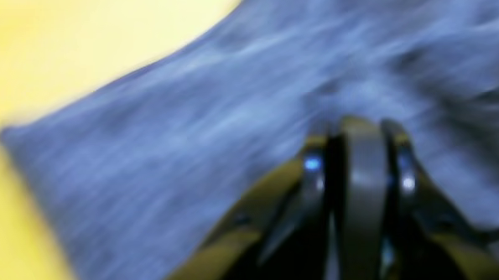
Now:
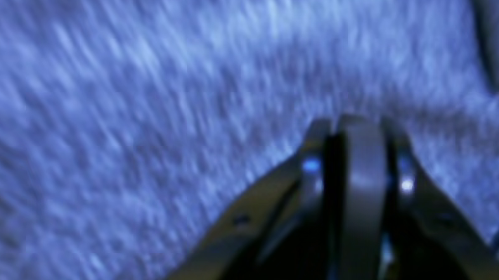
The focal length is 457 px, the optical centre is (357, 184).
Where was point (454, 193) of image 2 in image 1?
hidden
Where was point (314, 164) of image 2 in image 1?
on the gripper
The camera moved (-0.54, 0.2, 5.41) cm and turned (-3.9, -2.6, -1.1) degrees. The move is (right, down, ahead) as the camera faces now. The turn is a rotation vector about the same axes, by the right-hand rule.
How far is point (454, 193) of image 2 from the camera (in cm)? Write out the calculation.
In image 1: hidden, so can't triangulate
Depth by eye ≈ 13.2 cm
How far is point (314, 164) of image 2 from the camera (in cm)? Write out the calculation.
In image 1: it moves with the camera, so can't triangulate
Depth by eye ≈ 9.4 cm
